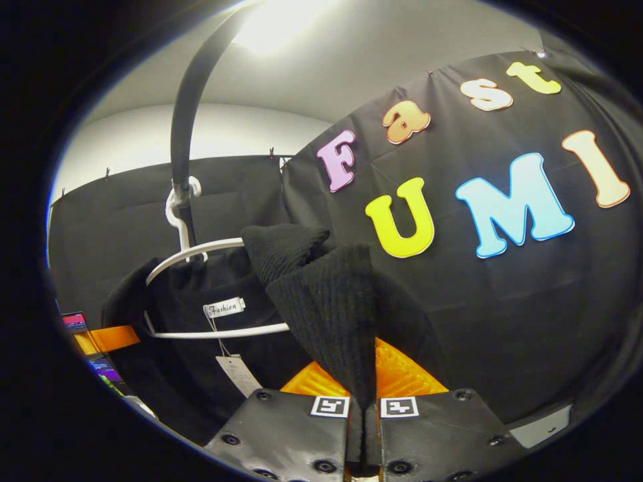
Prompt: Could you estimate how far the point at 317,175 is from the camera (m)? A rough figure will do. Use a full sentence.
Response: In this image, the depth of the point at 317,175 is roughly 1.20 m.

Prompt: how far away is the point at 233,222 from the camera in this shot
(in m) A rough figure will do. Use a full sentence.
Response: The depth of the point at 233,222 is 1.24 m.

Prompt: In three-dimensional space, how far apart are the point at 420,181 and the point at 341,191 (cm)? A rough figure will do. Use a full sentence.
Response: The straight-line distance between the point at 420,181 and the point at 341,191 is 43 cm.

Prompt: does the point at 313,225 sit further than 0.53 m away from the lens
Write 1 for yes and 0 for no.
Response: 1

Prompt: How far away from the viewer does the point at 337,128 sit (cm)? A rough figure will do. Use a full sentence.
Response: The distance between the lens and the point at 337,128 is 109 cm.

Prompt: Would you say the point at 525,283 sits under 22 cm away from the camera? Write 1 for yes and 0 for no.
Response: 0

